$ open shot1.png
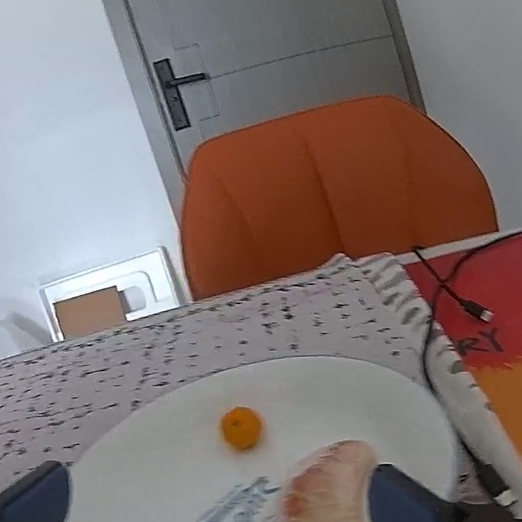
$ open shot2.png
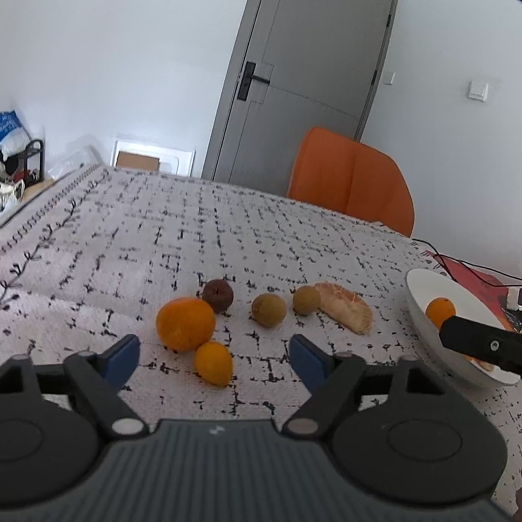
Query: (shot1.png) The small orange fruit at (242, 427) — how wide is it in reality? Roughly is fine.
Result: 1 inch
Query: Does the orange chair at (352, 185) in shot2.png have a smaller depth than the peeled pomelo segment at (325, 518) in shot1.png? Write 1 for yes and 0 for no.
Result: 0
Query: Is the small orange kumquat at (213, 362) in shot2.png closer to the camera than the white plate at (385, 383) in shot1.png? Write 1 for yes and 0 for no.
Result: 1
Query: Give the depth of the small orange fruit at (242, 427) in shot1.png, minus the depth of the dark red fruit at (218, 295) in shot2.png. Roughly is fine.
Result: 3 inches
